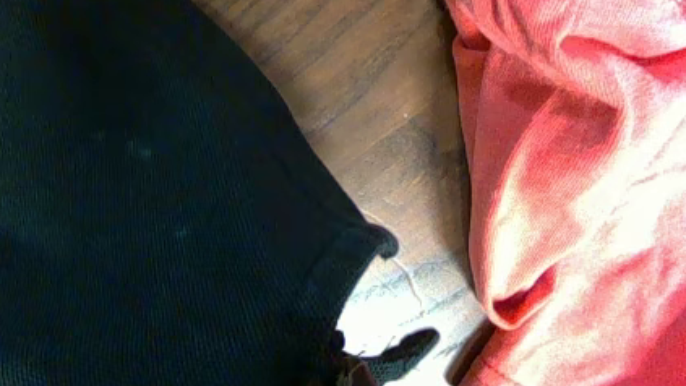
Would you say point (x=391, y=184) sits under 9 cm away from the camera? (Y/N)
Answer: N
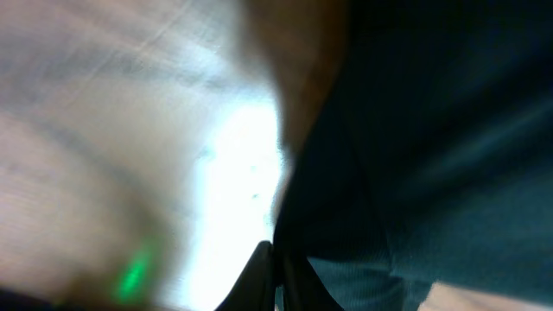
Would you say point (x=168, y=232) sits under 30 cm away from the camera? (Y/N)
Answer: Y
